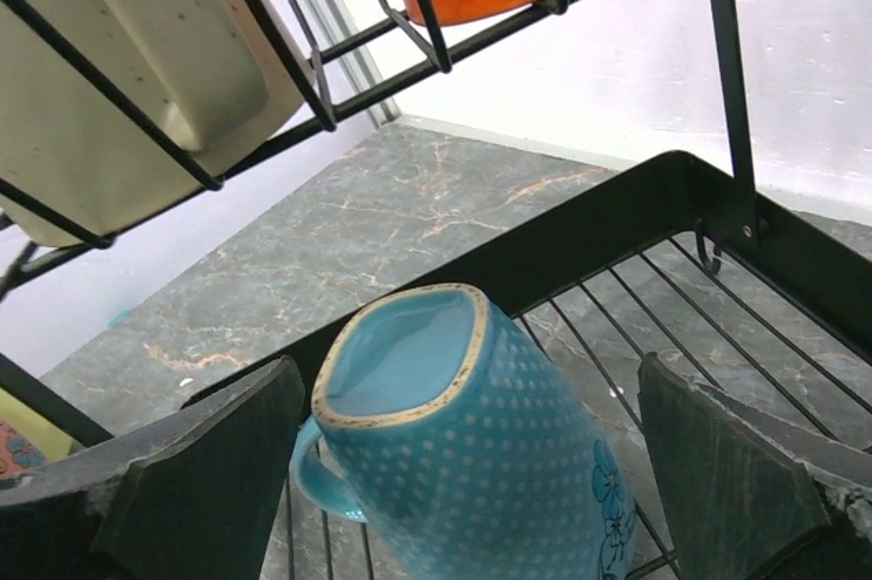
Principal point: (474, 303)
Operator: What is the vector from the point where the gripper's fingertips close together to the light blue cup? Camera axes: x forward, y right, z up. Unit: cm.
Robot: [0.1, 0.4, -2.9]
